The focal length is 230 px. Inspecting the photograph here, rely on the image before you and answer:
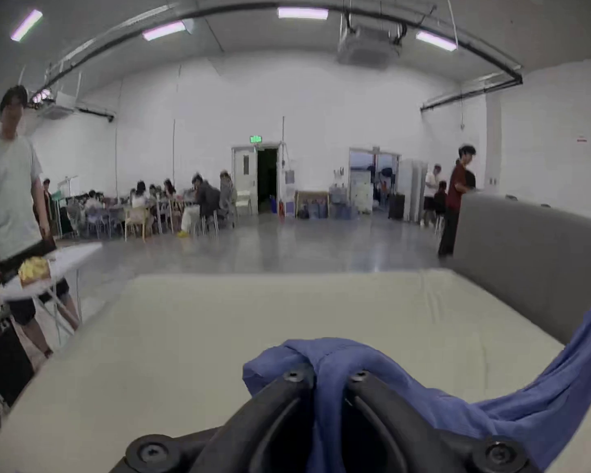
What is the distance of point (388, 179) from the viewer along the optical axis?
7278 millimetres

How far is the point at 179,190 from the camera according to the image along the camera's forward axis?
674.6 centimetres

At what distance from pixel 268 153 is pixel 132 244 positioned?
454.8cm

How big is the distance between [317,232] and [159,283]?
3868 millimetres

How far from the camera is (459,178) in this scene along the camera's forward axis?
8.628 feet

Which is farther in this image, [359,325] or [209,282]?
[209,282]

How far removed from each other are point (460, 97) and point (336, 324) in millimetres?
6864

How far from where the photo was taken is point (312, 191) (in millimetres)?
6925

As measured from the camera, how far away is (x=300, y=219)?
6.239 m

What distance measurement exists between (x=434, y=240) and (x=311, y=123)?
15.671ft

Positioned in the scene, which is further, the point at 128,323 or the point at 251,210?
the point at 251,210

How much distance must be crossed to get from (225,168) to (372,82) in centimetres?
534.5

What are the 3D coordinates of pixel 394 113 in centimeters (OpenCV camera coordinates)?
(304.8, -406.6, 641.3)

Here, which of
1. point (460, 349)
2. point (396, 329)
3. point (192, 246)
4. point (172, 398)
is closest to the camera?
point (172, 398)

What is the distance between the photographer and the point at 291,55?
19.300 ft

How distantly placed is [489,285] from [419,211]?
19.324ft

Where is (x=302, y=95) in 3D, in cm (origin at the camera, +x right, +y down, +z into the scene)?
(8.9, -428.5, 625.5)

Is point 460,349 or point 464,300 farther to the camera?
point 464,300

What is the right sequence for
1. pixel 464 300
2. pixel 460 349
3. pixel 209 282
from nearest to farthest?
1. pixel 460 349
2. pixel 464 300
3. pixel 209 282

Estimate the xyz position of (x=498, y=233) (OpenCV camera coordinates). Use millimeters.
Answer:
(1009, -44, 863)

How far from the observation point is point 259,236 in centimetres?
450.6

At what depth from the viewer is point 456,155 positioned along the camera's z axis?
262.26 inches

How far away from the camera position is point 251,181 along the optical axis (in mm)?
6893
